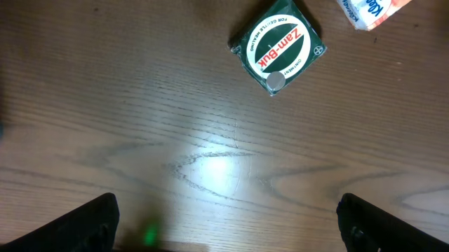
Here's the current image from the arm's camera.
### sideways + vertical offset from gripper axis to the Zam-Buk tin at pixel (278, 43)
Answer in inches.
You'd move 1.8 inches to the right and 2.0 inches up.

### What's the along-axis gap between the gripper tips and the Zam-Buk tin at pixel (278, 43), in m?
Around 0.136 meters forward.

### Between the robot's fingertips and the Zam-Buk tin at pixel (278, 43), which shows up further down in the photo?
The robot's fingertips are further down in the photo.

